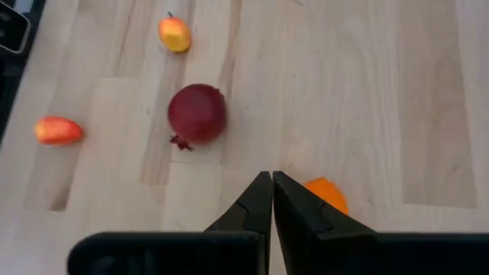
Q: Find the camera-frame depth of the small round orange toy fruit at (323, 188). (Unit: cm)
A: 16.9 centimetres.
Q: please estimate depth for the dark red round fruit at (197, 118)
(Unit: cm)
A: 17.8 centimetres.
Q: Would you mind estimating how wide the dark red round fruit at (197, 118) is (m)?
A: 0.043 metres.
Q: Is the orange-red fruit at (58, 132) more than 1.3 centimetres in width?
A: Yep.
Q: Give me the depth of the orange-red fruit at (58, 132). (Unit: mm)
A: 214 millimetres.
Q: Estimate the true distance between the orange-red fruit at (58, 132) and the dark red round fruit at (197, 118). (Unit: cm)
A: 13.5 centimetres.
